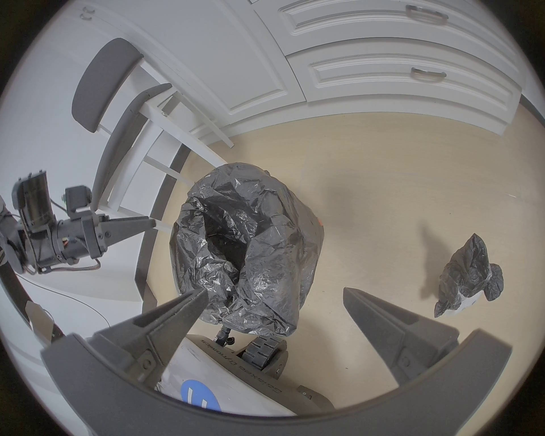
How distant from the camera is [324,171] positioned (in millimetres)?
416

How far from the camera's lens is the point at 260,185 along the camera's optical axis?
17.5 centimetres

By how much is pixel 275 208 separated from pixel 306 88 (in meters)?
0.49

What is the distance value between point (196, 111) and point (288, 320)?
2.478 ft

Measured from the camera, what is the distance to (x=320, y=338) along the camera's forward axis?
0.928 feet

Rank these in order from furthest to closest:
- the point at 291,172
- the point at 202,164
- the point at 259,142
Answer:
the point at 202,164
the point at 259,142
the point at 291,172

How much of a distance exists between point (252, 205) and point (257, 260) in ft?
0.23

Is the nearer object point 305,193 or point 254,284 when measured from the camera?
point 254,284

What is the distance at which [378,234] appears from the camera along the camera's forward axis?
0.29m

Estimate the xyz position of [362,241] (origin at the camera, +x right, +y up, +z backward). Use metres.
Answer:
(0.213, -0.053, -0.310)

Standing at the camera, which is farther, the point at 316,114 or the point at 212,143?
the point at 212,143

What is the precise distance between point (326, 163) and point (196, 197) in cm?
37.4

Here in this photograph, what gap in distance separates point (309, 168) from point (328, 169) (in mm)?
61

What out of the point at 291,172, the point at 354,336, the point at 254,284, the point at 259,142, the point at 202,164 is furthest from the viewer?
the point at 202,164

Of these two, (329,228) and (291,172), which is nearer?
(329,228)

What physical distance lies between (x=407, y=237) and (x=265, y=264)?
1.099 feet

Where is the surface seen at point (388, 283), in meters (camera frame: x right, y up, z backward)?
(0.254, -0.142, -0.252)

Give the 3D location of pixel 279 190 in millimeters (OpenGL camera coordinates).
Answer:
(8, 32, -165)

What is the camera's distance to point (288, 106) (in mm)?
486

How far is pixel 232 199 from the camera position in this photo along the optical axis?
0.21 meters

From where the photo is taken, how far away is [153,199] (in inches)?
34.10

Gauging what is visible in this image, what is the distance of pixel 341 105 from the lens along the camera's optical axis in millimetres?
409

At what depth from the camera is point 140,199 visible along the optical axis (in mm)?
788
